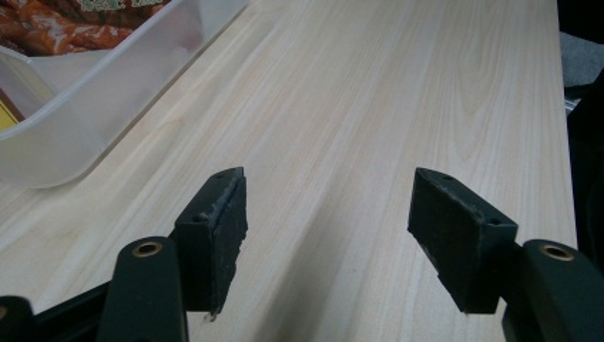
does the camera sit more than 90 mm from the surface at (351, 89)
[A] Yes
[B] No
[A] Yes
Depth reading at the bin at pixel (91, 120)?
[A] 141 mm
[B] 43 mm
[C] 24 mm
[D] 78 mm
[A] 141 mm
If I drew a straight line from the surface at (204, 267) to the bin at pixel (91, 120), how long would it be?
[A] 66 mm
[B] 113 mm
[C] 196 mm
[B] 113 mm
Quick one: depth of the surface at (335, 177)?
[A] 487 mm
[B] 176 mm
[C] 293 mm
[B] 176 mm
